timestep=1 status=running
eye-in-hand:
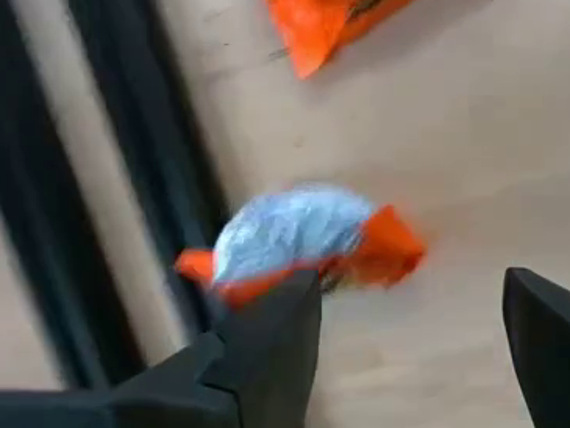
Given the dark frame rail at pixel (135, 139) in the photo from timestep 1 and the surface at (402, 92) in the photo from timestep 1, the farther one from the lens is the dark frame rail at pixel (135, 139) in the photo from timestep 1.
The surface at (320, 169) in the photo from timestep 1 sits 15.8 centimeters from the camera.
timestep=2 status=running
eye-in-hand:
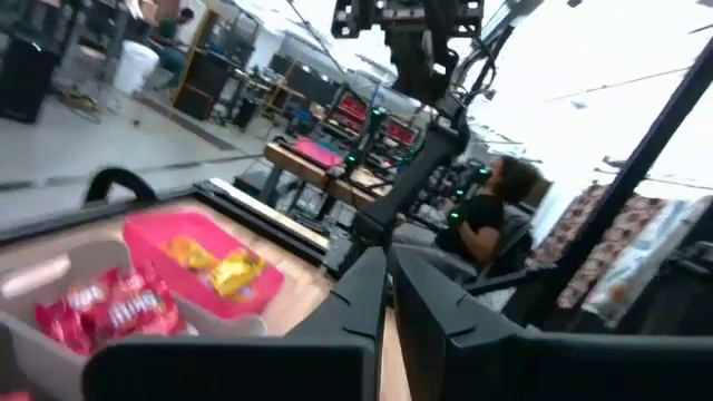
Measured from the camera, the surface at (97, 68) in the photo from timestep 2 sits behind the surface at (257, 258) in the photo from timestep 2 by 368.3 centimeters.
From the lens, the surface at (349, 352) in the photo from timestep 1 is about 16.6 centimeters away.
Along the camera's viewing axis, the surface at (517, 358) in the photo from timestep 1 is 9.2 centimeters out.
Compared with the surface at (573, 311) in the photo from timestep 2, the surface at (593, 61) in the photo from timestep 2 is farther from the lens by 65.6 centimeters.
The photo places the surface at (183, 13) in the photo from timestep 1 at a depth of 16.8 centimeters.
